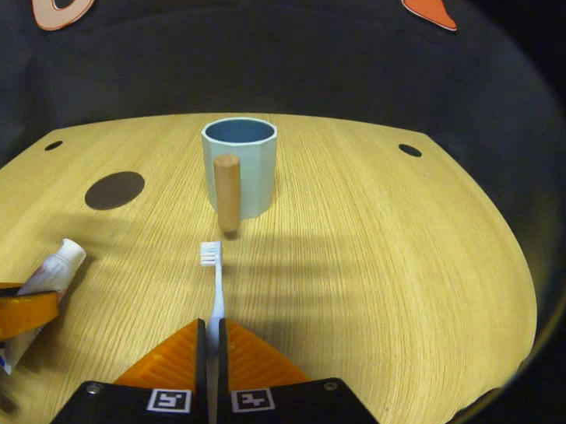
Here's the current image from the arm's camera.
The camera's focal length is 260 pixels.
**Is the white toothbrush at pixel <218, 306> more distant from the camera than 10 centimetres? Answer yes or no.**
yes

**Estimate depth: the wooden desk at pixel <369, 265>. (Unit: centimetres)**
24 centimetres

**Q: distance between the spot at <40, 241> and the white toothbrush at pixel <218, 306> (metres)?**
0.25 metres

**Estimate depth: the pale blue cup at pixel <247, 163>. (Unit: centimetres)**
22 centimetres

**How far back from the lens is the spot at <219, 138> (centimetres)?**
25 centimetres

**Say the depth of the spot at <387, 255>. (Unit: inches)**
10 inches

